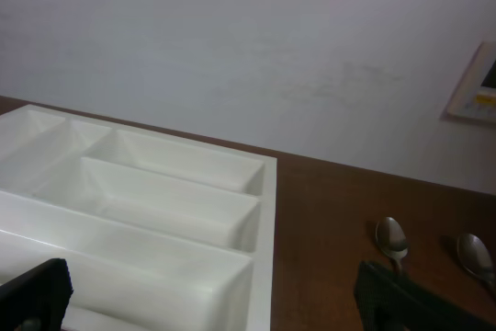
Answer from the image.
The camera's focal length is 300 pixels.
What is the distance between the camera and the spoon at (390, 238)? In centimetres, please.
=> 38.7 cm or so.
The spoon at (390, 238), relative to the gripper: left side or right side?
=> My answer: right.
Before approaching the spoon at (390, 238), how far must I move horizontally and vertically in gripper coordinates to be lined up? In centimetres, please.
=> Move 23.5 cm right and 17.7 cm down.
